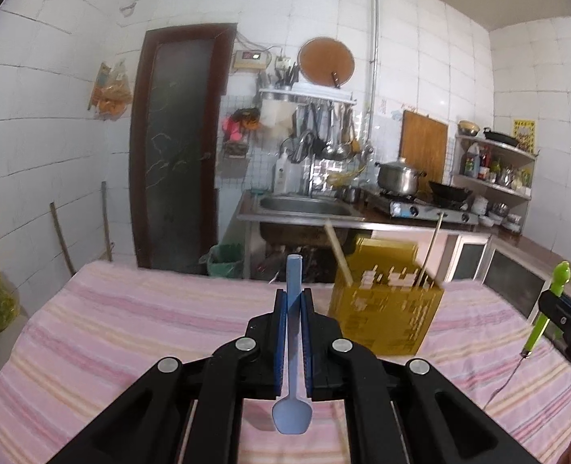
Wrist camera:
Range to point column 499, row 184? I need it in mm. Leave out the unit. 1327
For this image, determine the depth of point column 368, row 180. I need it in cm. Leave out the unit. 158.0
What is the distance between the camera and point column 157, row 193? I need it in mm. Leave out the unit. 1524
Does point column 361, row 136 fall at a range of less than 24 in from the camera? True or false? false
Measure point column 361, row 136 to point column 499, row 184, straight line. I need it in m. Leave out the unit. 1.141
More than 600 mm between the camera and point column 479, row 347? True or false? false
